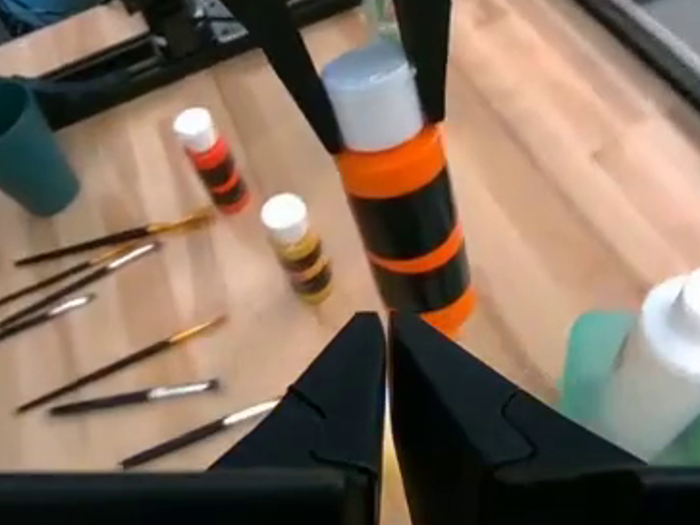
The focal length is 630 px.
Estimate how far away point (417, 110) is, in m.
0.178
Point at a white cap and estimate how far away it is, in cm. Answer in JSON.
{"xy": [367, 76], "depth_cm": 17.0}
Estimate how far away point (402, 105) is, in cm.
17.3
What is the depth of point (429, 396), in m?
0.079
